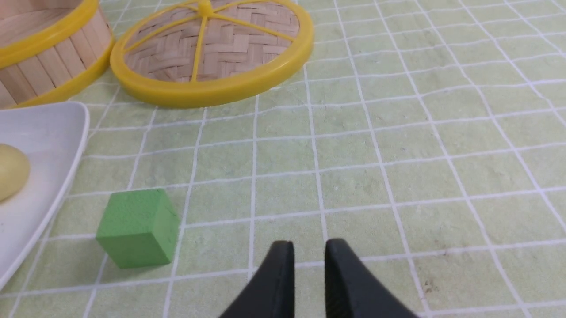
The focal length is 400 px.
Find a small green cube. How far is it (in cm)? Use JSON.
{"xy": [138, 228], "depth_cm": 23.6}
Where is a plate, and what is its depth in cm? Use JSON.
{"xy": [44, 129], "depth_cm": 36.0}
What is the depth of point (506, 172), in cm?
28.4
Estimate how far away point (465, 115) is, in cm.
33.2
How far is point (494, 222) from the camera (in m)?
0.255
